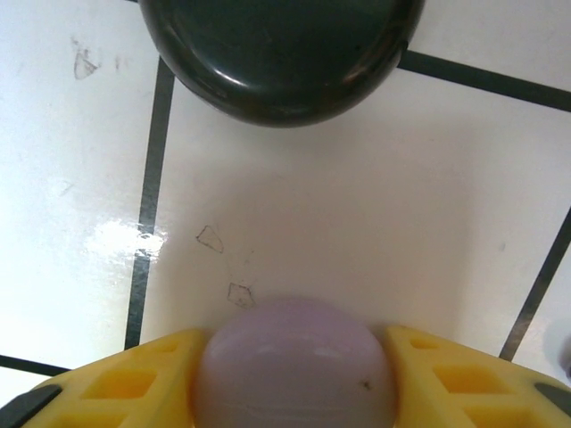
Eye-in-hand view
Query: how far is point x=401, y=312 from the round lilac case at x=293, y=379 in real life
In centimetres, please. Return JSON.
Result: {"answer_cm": 3.4}
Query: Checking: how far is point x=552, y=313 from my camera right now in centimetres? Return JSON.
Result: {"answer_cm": 9.0}
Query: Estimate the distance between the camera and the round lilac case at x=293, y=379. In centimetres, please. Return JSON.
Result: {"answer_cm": 7.6}
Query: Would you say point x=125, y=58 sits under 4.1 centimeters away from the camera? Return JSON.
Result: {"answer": false}
